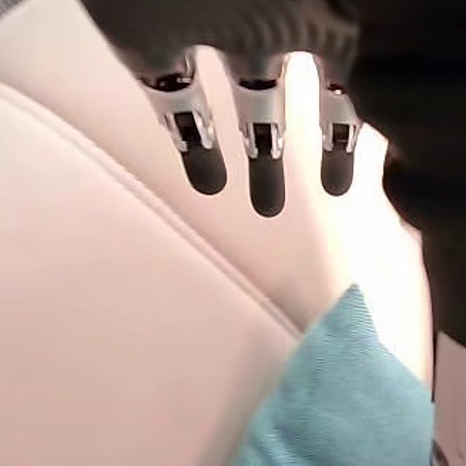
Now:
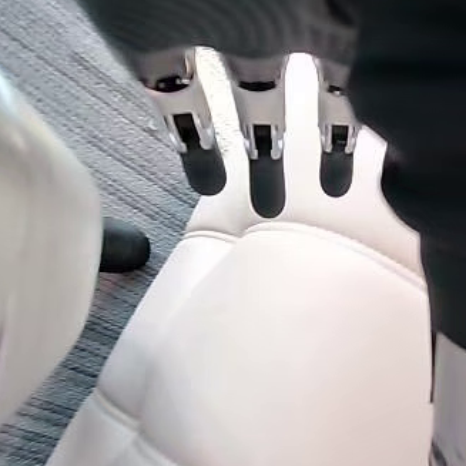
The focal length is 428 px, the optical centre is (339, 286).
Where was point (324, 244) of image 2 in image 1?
[19, 134]
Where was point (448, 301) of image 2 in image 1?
on the gripper
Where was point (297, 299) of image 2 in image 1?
out of view
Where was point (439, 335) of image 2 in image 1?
on the gripper
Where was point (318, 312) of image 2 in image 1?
out of view
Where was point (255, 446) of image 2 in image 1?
out of view
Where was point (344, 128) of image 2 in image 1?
on the gripper
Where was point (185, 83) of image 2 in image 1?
on the gripper
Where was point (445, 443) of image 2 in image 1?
on the gripper
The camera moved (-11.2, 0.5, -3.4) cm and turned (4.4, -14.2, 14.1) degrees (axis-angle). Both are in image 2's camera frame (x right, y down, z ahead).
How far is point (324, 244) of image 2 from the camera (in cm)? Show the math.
Match in image 1: (19, 134)
Lens distortion: small
With the camera's turn undone = (19, 134) rotated by (-4.4, 14.2, -14.1) degrees = (145, 246)
Shift in x = 145 - 324 = -179 px
Pixels from centre = 145 - 339 = -194 px
Depth = (focal length × move right - pixels from centre × move ahead) / shift = (428 × (-11.2) - (-194) × (-3.4)) / (-179) = (-4793.6 - 659.6) / (-179) = -5453.2 / (-179) = 30.5 cm
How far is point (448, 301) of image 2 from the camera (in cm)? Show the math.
Match in image 1: it moves with the camera, so can't triangulate
Depth ≈ 7.4 cm
